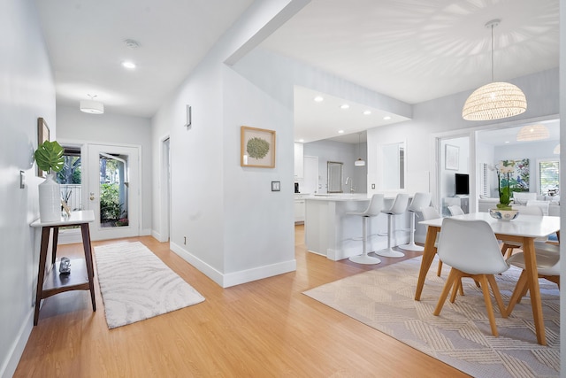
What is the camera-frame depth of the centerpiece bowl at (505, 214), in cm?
269.3
